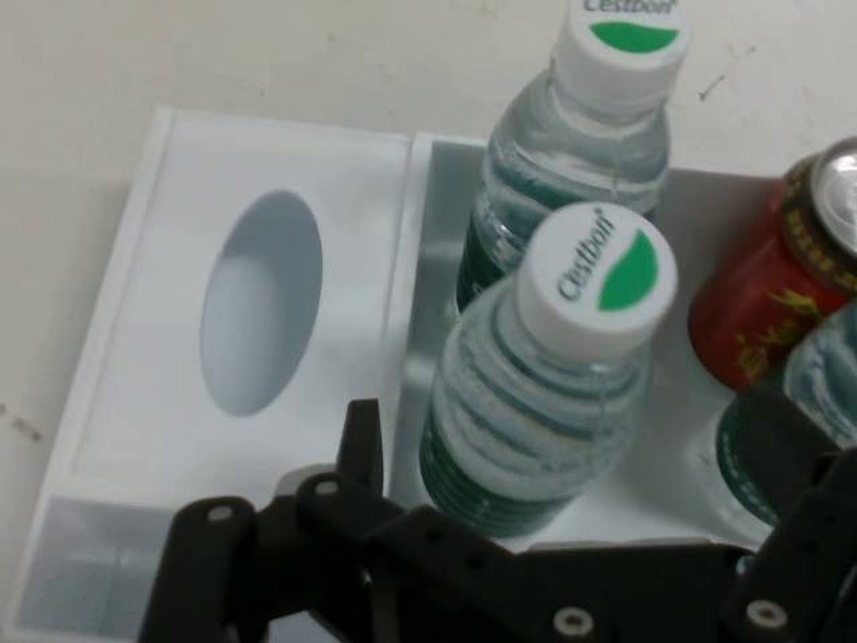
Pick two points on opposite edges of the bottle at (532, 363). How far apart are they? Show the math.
Physical size ≈ 5.2 cm
Edges: (447, 339), (644, 396)
Size in the image = √((644 − 447)² + (396 − 339)²) = 205 px
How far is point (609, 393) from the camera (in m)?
0.191
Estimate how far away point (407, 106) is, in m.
0.424
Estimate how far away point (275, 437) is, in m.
0.263
